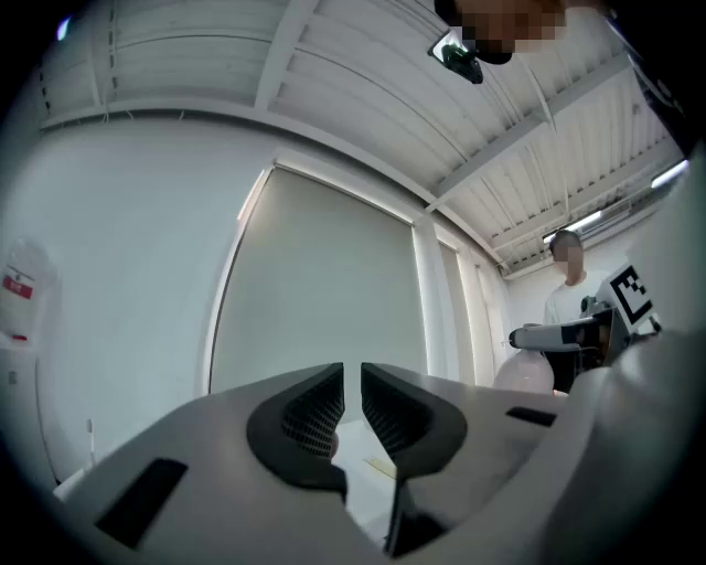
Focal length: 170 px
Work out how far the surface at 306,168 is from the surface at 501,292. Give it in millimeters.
4145 millimeters.
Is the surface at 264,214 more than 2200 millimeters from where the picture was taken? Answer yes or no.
No.
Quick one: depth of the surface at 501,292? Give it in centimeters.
289 centimeters.
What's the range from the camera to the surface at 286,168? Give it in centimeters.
126 centimeters.
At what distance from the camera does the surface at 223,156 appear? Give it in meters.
0.84 meters.
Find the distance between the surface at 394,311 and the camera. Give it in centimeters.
139 centimeters.
